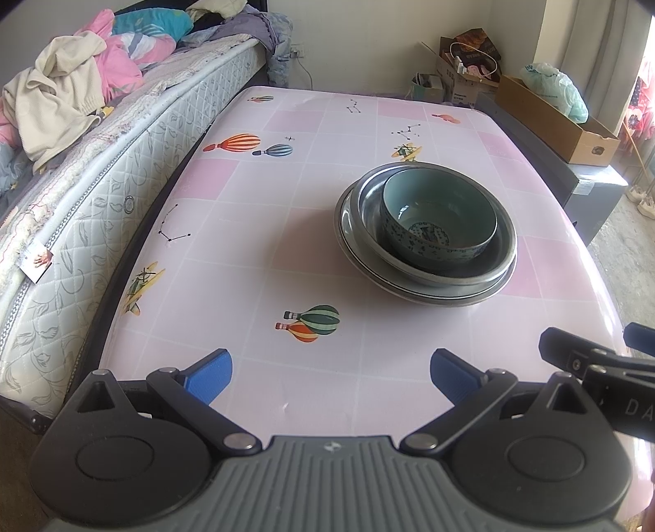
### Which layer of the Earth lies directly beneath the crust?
The mantle

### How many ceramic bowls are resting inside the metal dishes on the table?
One bowl

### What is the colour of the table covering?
The table covering is pale pink.

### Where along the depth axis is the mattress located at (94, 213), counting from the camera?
That's 48.9 cm.

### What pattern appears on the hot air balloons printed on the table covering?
Stripes

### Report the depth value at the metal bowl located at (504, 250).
25.8 cm or so.

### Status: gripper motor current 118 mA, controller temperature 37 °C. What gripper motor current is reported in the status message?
118 mA

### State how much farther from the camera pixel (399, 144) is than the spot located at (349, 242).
Something like 19.6 cm.

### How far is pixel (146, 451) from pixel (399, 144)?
It's about 51.1 cm.

